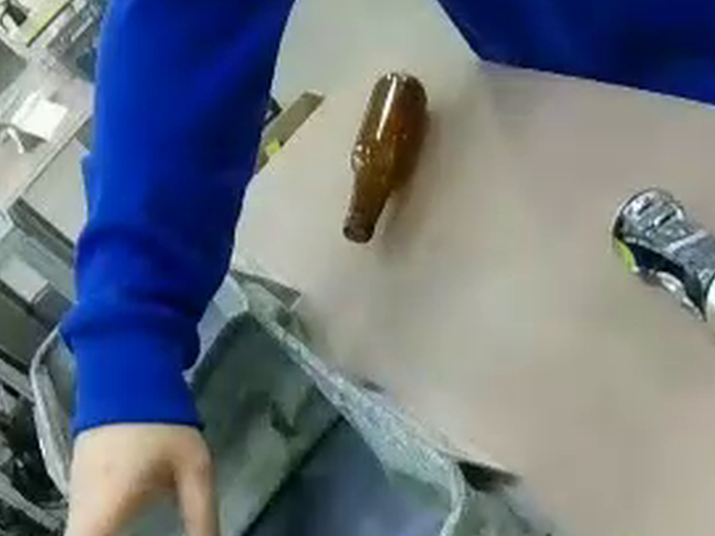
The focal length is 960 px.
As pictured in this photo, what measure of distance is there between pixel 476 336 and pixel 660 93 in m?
0.240

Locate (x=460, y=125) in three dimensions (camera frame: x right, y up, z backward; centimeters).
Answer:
(9.4, 13.0, -85.7)

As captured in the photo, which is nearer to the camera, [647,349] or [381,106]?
[647,349]

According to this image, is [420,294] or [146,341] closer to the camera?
[146,341]

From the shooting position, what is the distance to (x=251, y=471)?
0.685 m

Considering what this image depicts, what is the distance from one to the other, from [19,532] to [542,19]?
6.964ft

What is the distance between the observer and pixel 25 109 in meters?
2.216

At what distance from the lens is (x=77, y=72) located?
2.257 m

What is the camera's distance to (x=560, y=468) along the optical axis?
1.781 feet

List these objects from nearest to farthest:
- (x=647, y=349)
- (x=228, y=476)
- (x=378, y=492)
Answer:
(x=647, y=349) < (x=378, y=492) < (x=228, y=476)

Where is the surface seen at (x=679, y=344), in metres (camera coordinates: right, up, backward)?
(0.191, -0.044, -0.543)

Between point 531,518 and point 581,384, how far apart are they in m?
0.093

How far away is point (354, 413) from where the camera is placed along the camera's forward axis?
515mm

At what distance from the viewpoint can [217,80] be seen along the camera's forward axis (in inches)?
24.98

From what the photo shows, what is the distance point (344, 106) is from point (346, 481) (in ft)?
1.695

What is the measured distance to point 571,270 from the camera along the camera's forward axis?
2.120ft

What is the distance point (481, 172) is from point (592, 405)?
0.284m

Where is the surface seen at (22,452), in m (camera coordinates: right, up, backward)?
(-0.890, -0.488, -2.392)

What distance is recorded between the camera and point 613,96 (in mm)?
737

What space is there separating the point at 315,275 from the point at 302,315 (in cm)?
4.2

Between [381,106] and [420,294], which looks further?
[381,106]

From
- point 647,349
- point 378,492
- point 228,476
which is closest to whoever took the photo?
point 647,349

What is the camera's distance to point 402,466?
0.492 metres
